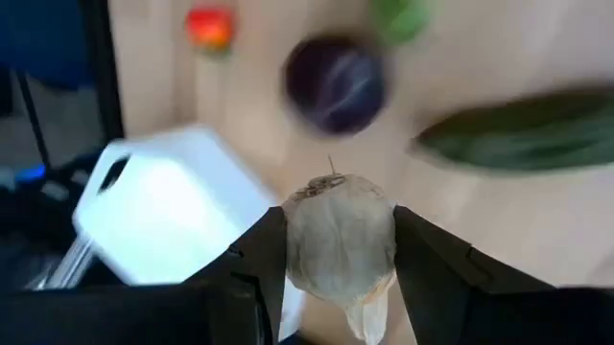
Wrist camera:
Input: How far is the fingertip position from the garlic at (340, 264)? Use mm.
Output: 17 millimetres.
